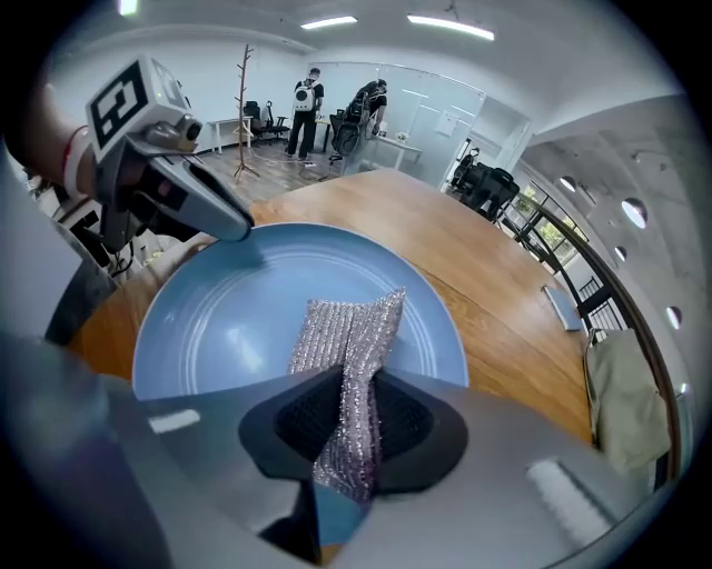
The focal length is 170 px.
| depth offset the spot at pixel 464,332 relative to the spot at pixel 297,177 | -201 cm |
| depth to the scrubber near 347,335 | 12 cm |
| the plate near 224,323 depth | 12 cm |
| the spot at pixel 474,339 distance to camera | 17 cm |
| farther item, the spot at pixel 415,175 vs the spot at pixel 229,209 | the spot at pixel 415,175 |
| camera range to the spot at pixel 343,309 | 13 cm |
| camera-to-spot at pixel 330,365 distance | 11 cm |
